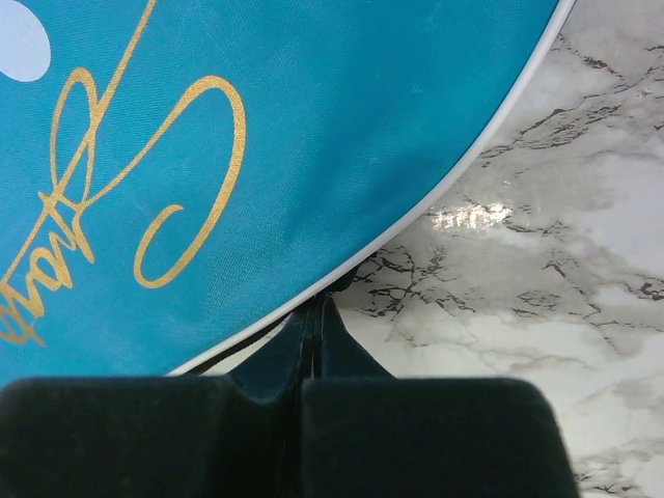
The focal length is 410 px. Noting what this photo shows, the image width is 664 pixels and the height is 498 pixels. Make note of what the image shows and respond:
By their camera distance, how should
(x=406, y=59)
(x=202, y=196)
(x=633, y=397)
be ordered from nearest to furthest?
1. (x=406, y=59)
2. (x=202, y=196)
3. (x=633, y=397)

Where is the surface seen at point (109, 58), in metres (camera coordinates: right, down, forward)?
(-0.068, -0.058, 0.121)

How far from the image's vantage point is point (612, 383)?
0.15m

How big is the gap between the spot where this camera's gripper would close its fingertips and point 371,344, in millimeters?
30

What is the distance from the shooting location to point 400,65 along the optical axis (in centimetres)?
10.9

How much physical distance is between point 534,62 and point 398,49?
36 millimetres

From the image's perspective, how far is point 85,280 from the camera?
0.15m

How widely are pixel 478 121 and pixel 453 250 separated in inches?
1.77

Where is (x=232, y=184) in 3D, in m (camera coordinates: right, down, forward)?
(-0.032, -0.021, 0.128)

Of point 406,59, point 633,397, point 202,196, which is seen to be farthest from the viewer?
point 633,397

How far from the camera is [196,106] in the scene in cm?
12.2

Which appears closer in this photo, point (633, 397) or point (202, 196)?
point (202, 196)

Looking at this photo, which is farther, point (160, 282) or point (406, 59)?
point (160, 282)

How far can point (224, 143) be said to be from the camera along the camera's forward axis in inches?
4.89

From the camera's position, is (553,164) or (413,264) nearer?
(553,164)

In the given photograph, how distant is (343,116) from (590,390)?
5.55 inches

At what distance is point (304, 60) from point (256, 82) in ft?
0.05

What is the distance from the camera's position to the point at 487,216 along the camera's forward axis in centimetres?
13.3

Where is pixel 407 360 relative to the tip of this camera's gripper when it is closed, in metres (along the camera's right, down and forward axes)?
(0.035, 0.024, 0.013)

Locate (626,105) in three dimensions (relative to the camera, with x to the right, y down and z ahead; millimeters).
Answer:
(83, -42, 115)

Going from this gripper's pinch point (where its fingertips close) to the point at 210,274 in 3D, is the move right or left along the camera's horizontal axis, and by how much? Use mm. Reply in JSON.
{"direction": "left", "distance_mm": 37}

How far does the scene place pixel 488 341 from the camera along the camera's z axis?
15.4 centimetres

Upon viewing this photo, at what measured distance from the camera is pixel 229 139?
0.12m

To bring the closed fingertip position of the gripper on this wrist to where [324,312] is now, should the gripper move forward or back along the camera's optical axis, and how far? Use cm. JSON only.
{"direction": "back", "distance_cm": 2.4}

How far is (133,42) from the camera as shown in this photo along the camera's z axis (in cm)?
11.8

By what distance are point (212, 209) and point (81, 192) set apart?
0.05m

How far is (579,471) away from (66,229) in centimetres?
23.1
